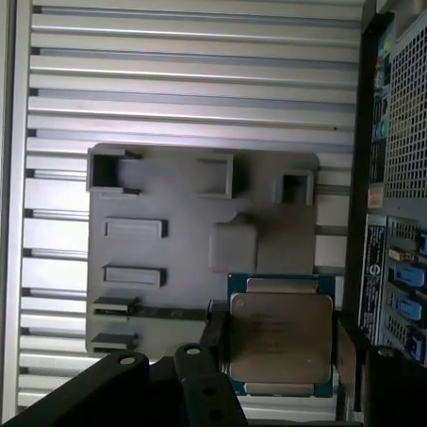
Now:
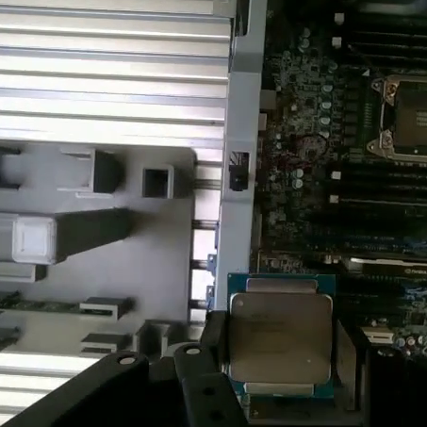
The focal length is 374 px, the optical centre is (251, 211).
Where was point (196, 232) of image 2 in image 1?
[318, 238]
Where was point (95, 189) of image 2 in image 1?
[232, 195]
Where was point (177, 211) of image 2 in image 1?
[300, 217]
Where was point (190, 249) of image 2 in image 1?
[313, 255]
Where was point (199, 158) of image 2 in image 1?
[321, 163]
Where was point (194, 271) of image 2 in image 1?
hidden
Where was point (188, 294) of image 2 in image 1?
hidden
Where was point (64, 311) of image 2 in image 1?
[190, 318]
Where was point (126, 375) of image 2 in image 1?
on the gripper
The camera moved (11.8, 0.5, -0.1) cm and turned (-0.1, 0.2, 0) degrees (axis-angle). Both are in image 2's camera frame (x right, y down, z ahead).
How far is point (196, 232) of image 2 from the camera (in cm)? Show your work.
Same point in image 1: (318, 238)
Lens distortion: small
With the camera's turn undone = (318, 238) rotated by (0.1, -0.2, 0) degrees = (317, 237)
Parallax in x = 317 - 196 = 121 px
Pixels from centre = 317 - 251 = 66 px
Depth = (focal length * move right - pixels from centre * move ahead) / parallax = (374 * 11.8 - 66 * (-0.1)) / 121 = (4413.2 - (-6.6)) / 121 = 4419.8 / 121 = 36.5 cm
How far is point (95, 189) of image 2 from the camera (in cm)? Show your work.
Same point in image 1: (232, 195)
Lens distortion: small
With the camera's turn undone = (232, 195) rotated by (0.1, -0.2, 0) degrees = (231, 194)
Parallax in x = 231 - 95 = 136 px
Pixels from centre = 231 - 251 = -20 px
Depth = (focal length * move right - pixels from centre * move ahead) / parallax = (374 * 11.8 - (-20) * (-0.1)) / 136 = (4413.2 - 2) / 136 = 4411.2 / 136 = 32.4 cm
